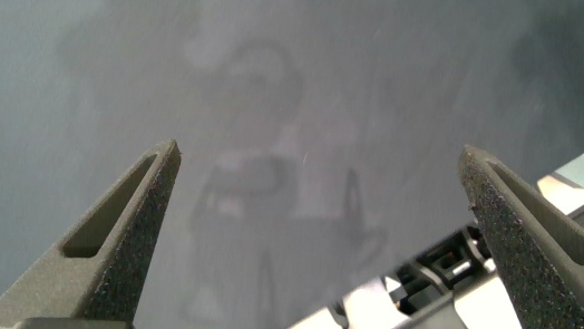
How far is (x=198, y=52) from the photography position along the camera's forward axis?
0.273m

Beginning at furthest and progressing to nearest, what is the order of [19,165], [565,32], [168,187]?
[565,32] > [19,165] > [168,187]

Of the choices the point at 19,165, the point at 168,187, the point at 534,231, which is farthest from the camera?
the point at 19,165

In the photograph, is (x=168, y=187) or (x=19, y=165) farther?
(x=19, y=165)

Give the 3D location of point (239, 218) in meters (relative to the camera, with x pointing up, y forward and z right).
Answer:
(-0.042, 0.282, -0.041)

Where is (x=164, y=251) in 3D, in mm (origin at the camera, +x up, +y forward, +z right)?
(-67, 275, -98)

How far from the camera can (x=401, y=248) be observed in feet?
0.981

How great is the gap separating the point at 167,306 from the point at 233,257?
6.3 cm

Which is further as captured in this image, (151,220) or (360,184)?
(360,184)

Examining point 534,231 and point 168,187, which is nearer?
point 534,231

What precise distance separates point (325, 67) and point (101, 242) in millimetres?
234

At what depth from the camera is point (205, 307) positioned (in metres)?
0.281

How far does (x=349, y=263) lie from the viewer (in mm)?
294

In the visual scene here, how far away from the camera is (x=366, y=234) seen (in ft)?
0.967

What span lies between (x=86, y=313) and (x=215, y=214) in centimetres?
21.5

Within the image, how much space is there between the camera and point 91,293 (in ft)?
0.227

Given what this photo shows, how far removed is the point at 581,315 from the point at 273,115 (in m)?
0.233

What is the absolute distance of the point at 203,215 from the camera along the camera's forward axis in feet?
0.913

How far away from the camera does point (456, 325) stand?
343 mm

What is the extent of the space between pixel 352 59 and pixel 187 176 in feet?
0.521

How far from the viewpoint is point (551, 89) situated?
0.311 metres

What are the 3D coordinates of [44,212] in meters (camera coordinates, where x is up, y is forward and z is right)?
(-0.035, 0.263, -0.183)

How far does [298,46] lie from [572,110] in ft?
0.806
